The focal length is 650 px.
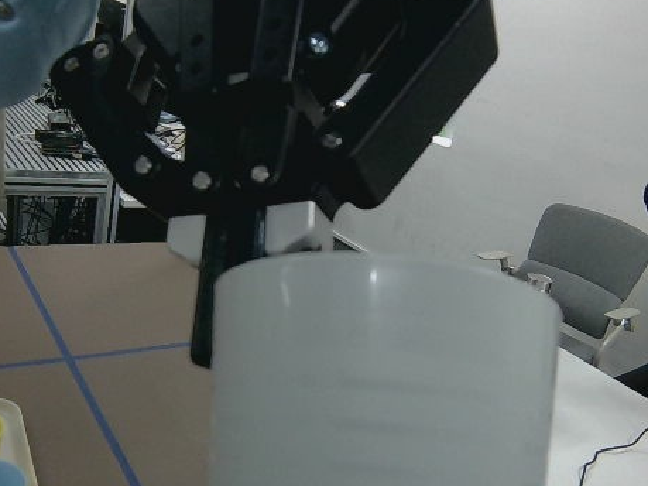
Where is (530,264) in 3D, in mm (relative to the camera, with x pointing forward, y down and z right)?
(2629, 89, 835)

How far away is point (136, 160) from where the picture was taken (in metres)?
0.19

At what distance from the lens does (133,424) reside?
30.10 inches

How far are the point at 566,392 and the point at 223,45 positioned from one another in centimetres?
128.1

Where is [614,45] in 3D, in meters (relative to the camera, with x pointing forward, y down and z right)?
(2.619, -0.790, 1.167)

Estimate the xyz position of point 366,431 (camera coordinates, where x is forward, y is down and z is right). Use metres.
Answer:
(0.117, 0.034, 0.008)

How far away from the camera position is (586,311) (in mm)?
2391

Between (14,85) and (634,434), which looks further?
(634,434)

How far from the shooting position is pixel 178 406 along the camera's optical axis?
815 mm

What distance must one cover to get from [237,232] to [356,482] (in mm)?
75

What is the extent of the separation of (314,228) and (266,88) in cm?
3.9

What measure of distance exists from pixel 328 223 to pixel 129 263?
1.09 metres

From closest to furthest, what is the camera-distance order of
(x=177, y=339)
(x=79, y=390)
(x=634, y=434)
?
1. (x=79, y=390)
2. (x=177, y=339)
3. (x=634, y=434)

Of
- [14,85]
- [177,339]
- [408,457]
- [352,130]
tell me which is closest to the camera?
[408,457]

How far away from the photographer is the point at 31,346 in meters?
0.88

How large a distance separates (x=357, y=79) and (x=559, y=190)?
9.306 ft

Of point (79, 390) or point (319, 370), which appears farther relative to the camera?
point (79, 390)

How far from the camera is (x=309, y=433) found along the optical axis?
117 mm

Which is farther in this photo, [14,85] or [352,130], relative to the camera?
[14,85]

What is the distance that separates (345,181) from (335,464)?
0.08m

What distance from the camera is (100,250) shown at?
1236 millimetres

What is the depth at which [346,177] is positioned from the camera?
167mm

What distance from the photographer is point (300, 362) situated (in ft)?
0.39
